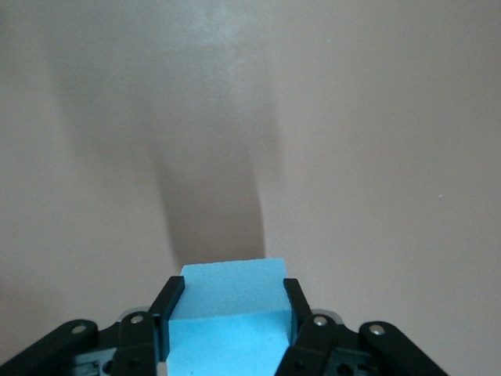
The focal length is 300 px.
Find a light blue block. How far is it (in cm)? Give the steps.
Pixel: (230, 320)
Opposite edges: (171, 317), (290, 317)
Apparent size = 290 − 171 = 119 px
Real size ≈ 5.2 cm
Distance from the camera = focal length × real size ÷ apparent size = 300 × 5.2 ÷ 119 = 13.1 cm
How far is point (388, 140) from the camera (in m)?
0.229
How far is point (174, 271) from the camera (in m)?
0.228
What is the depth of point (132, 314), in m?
0.117
